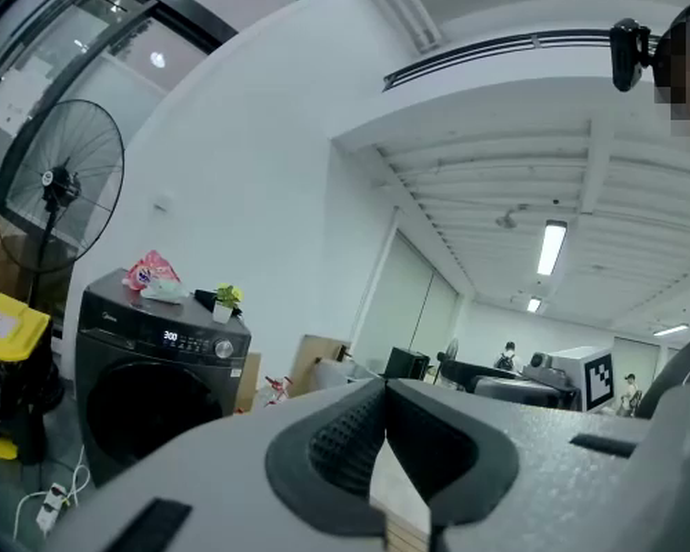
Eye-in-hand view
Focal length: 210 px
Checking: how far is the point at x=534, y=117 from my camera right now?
Around 76 centimeters
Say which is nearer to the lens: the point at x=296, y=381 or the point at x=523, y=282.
The point at x=296, y=381
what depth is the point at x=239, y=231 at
Around 140 centimeters
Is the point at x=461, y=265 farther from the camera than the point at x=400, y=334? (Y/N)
Y
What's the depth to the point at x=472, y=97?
Around 87 centimeters
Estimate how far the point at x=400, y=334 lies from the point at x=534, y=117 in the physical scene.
Around 321 centimeters
